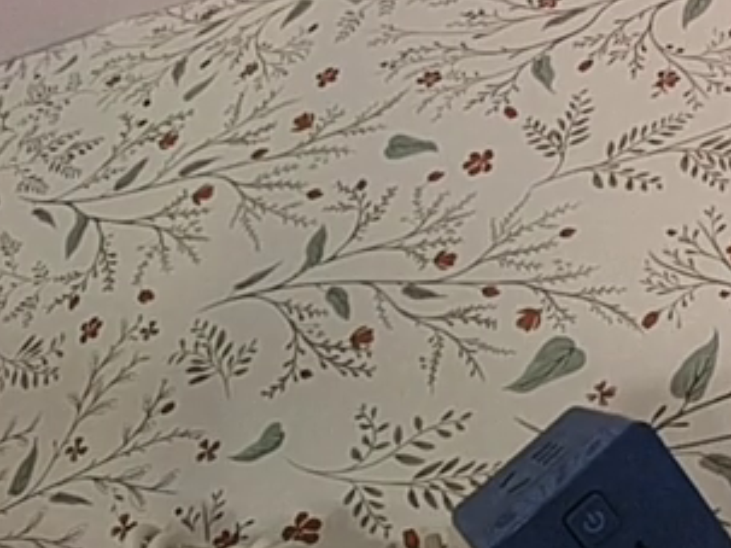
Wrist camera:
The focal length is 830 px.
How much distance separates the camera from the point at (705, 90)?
~38.3 cm
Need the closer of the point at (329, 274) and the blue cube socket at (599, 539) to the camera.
the blue cube socket at (599, 539)
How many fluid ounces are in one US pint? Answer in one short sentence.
One US pint contains 16 US fluid ounces.
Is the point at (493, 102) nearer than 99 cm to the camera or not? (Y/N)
Y
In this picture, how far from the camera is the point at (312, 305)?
~39.9 cm
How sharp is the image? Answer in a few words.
Slightly soft and blurry.
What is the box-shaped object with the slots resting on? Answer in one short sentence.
It is resting on a pale surface with a floral and leaf pattern.
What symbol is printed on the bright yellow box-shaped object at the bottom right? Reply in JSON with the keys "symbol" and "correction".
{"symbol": "power symbol", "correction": "The box-shaped object is dark blue, not bright yellow."}
